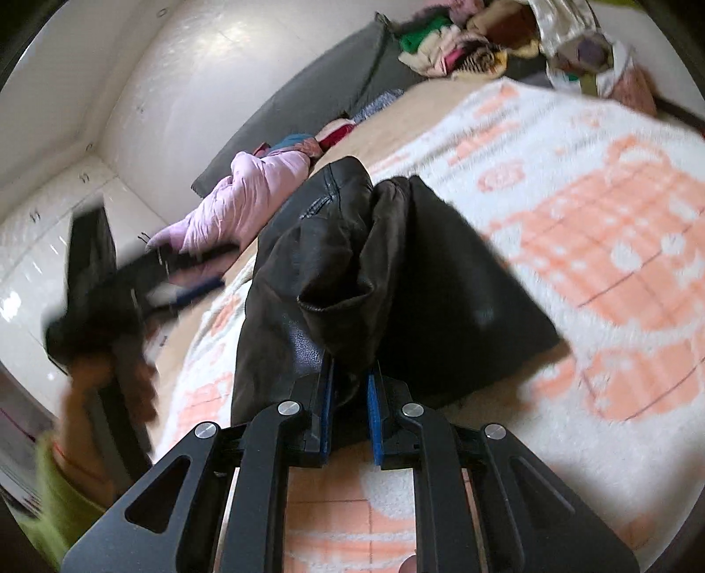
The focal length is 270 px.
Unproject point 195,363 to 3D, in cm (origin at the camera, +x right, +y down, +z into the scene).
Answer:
(-38.9, 18.5, 58.2)

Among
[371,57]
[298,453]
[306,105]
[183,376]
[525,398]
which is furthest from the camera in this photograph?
[306,105]

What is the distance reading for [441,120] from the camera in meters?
0.54

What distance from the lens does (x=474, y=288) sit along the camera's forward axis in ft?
0.50

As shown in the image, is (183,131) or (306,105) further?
(183,131)

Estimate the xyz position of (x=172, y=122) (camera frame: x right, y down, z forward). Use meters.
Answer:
(-1.709, -1.607, 1.811)

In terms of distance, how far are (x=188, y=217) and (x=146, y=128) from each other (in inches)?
74.54

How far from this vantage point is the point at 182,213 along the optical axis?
2.46m

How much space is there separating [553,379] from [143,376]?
0.912 feet

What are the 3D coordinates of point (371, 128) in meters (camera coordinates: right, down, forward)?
(0.097, -0.738, 1.086)

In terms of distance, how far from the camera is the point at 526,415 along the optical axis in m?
0.12

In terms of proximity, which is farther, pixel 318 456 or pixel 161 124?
pixel 161 124

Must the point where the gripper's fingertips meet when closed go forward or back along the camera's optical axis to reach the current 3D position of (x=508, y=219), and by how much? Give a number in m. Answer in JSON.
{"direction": "forward", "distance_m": 0.089}

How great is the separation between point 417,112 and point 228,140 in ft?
6.14

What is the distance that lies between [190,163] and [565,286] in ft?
9.42

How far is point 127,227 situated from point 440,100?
300.8cm

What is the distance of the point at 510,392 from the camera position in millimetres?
132

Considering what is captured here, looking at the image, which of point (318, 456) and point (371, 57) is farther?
point (371, 57)

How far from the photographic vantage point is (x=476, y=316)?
5.58 inches

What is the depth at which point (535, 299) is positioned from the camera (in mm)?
153

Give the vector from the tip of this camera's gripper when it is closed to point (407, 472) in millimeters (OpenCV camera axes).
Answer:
(36, 82, 15)

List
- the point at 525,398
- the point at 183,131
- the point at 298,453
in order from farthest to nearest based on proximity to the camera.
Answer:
the point at 183,131
the point at 525,398
the point at 298,453

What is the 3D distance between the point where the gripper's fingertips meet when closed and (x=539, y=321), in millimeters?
113

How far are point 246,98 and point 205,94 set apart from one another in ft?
1.40

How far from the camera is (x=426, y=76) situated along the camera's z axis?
129.2 centimetres

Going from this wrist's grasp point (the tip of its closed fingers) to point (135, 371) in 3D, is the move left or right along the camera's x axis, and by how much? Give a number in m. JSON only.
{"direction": "left", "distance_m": 0.166}

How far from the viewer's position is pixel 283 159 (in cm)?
122.4
